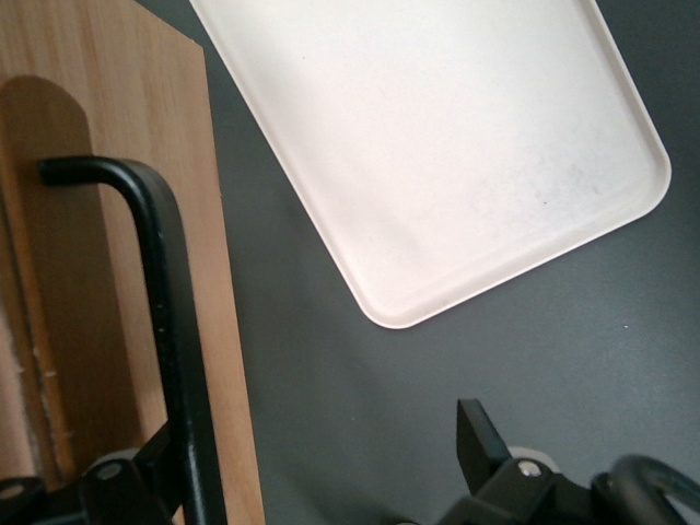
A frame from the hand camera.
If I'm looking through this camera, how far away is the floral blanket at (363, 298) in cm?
Floral blanket not visible.
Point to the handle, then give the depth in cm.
(164, 284), 10.9cm
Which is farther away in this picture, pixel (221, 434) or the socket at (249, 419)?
No socket visible.
